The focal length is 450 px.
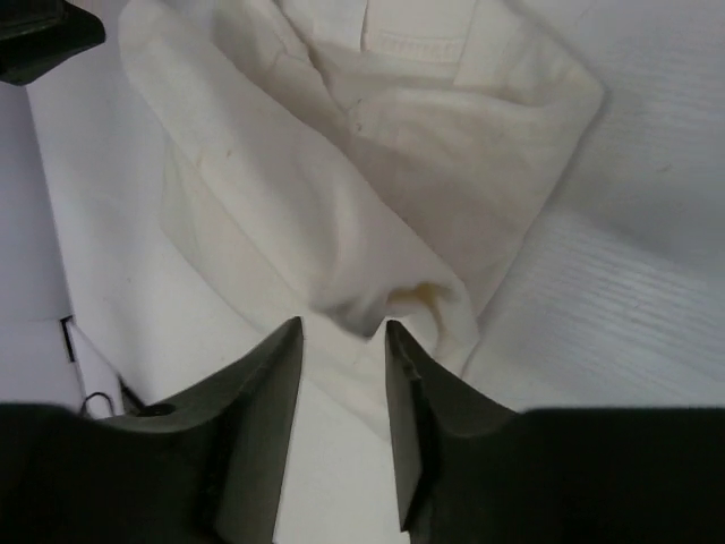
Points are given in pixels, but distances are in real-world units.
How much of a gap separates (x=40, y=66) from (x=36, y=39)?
0.015m

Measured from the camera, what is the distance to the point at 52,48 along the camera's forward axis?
0.257m

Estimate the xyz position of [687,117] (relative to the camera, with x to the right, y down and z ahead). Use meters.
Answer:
(0.116, -0.058, 0.157)

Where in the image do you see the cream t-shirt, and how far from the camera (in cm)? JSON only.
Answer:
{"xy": [374, 147], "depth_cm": 24.8}

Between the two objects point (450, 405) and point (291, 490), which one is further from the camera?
point (291, 490)

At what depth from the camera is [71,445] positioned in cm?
3.8

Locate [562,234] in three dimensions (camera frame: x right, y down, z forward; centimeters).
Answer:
(8.9, -2.0, 19.7)

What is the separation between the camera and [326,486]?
38.8 cm

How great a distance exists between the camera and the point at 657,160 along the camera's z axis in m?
0.166

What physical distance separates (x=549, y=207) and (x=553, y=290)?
39mm

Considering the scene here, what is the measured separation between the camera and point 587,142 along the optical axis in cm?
18.0

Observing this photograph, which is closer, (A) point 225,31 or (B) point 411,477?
(B) point 411,477

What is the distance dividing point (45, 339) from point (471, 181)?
87.5cm

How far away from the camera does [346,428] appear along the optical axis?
344 mm

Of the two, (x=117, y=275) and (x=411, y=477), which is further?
(x=117, y=275)

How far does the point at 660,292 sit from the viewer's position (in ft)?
0.585

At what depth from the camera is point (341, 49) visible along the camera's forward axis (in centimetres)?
24.4

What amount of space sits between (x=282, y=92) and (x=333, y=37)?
52mm
